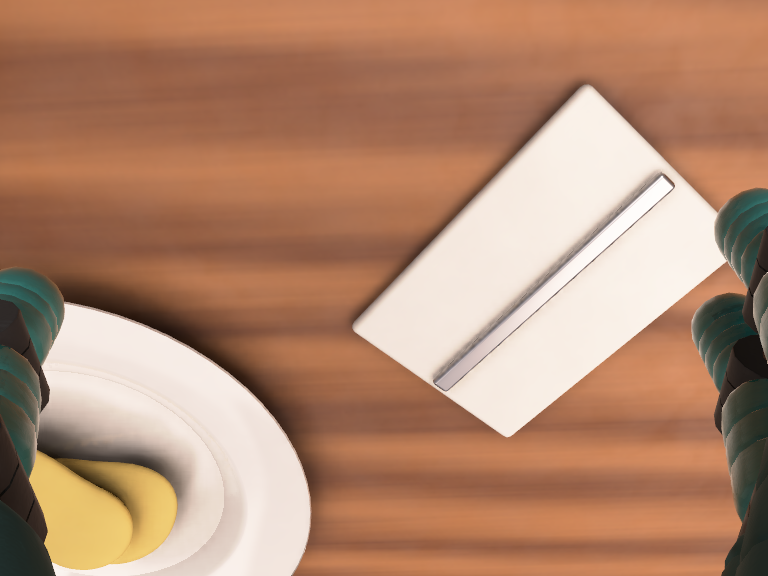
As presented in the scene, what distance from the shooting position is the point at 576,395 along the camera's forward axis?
38.8cm

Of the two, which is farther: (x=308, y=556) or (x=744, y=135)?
(x=308, y=556)

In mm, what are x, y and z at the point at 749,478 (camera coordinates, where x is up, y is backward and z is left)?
(-28, -90, -53)

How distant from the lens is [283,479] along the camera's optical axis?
0.40 m

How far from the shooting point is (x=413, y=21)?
0.934ft

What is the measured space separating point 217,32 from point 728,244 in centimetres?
24.9

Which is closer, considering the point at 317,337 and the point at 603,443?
the point at 317,337

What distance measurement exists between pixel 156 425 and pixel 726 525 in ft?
1.32

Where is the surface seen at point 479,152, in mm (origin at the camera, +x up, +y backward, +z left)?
(69, -314, -48)

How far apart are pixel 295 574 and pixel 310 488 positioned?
0.301ft

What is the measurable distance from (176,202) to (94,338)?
0.09 m

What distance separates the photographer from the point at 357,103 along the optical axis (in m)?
0.30

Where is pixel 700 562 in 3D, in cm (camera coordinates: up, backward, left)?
(-20.5, -46.3, -23.6)

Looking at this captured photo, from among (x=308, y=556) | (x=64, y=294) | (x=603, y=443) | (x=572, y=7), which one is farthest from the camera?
(x=308, y=556)

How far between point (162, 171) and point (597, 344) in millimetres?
259

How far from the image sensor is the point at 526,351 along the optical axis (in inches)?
14.27

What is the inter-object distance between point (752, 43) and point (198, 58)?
10.21 inches

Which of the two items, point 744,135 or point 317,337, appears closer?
point 744,135

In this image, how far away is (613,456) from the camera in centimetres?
41.2

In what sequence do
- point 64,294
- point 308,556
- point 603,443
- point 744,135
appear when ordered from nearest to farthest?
point 744,135, point 64,294, point 603,443, point 308,556

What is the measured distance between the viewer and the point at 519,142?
311 millimetres

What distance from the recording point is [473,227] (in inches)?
12.79

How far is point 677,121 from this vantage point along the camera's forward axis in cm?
30.6
